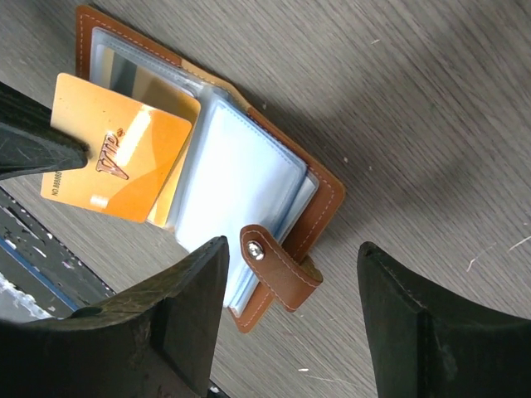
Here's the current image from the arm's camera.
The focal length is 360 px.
**How far forward along the gripper's axis does the logo at [105, 165] sit relative to the gripper's fingertips, in cm? Format: JSON**
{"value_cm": 4.4}

**Please estimate how far the gold credit card at [135, 136] lies ahead of the gripper tips along its pointing axis. (Unit: cm) Format: JSON**
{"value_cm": 4.6}

**How far to the side of the end effector does the logo at [105, 165] lie, in cm? Format: JSON Use signs: + is right.**
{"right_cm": -9.1}

**How much left-right adjustment before the fingers are lined up with the card holder at [289, 275], in cm? Format: JSON Count right as positive.**
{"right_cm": -0.1}

**How far left/right must the TCP travel to sit in line with the gold credit card at [135, 136], in cm? Format: JSON Use signs: + is right.**
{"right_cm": -7.1}

**The card holder at [289, 275] is how far from the camera, in cm? Format: JSON**
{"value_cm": 15.0}

